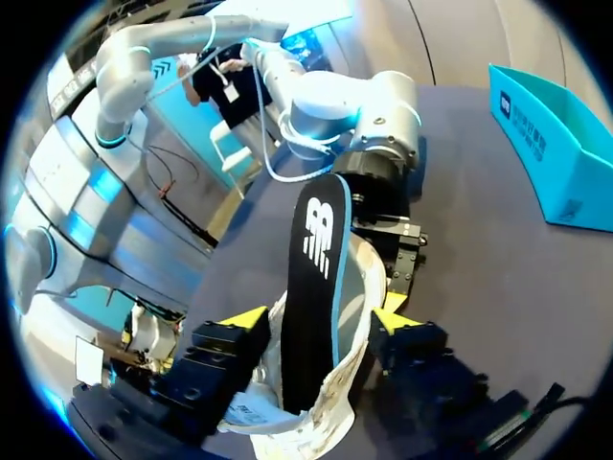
So how far away from us is the spot at <367, 76> in this picture?
1. 449 millimeters
2. 793 millimeters
3. 1400 millimeters
-> 3. 1400 millimeters
For this image, determine the depth of the spot at <284, 224>.
1. 76 millimeters
2. 369 millimeters
3. 218 millimeters
4. 129 millimeters
-> 2. 369 millimeters
Between the insole at <316, 279> and the spot at <344, 177>, how far is it?
1. 89 millimeters
2. 253 millimeters
3. 53 millimeters
4. 150 millimeters
-> 1. 89 millimeters
Find how much deeper the spot at <344, 177> is than the insole at <316, 279> in this image.
1. 38 millimeters
2. 60 millimeters
3. 24 millimeters
-> 3. 24 millimeters
The spot at <218, 177> or the spot at <368, 82>: which one is nearer the camera?
1. the spot at <368, 82>
2. the spot at <218, 177>
-> 1. the spot at <368, 82>
Which is farther away in this picture, the spot at <470, 253> or the spot at <209, 126>?
1. the spot at <209, 126>
2. the spot at <470, 253>
-> 1. the spot at <209, 126>
